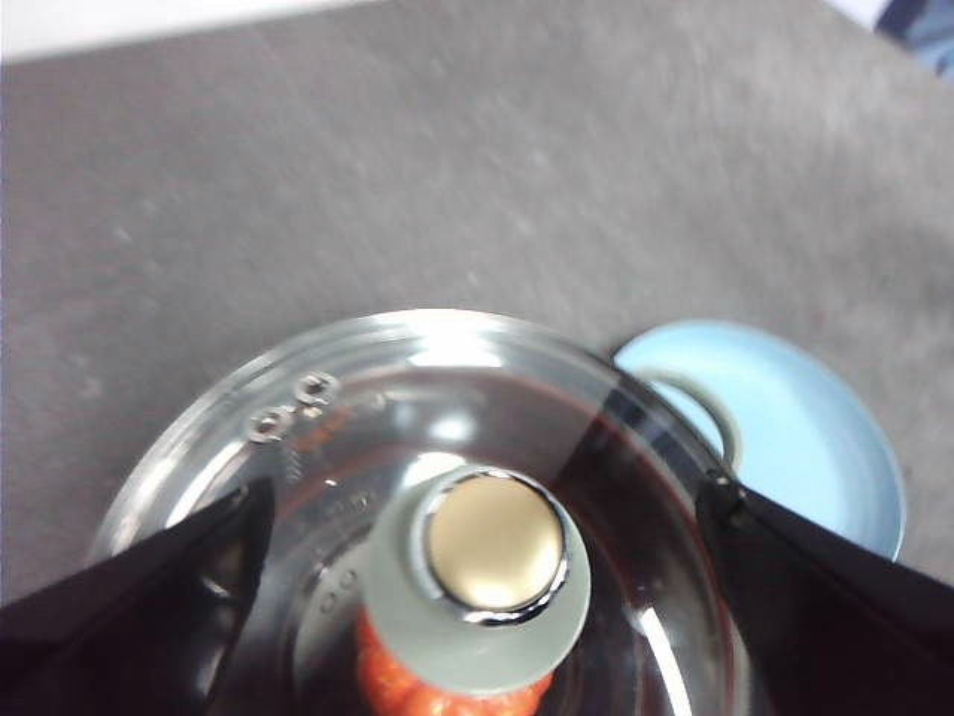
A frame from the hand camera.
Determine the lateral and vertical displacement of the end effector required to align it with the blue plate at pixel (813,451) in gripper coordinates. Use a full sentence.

To line the gripper up with the blue plate at pixel (813,451) in its own frame, it should move 8.5 inches right and 5.7 inches down.

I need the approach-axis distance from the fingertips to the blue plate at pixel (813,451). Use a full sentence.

The along-axis distance from the fingertips to the blue plate works out to 11.3 inches.

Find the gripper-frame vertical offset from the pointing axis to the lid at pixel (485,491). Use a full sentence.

The up/down offset of the lid at pixel (485,491) from the tool axis, in the gripper's frame, is 1.3 inches down.

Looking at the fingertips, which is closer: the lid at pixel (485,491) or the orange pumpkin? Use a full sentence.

Given the lid at pixel (485,491) and the orange pumpkin, the closer one to the gripper is the lid.

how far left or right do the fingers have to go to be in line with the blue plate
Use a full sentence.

The side-to-side move that centers the gripper on the blue plate is 8.5 inches right.

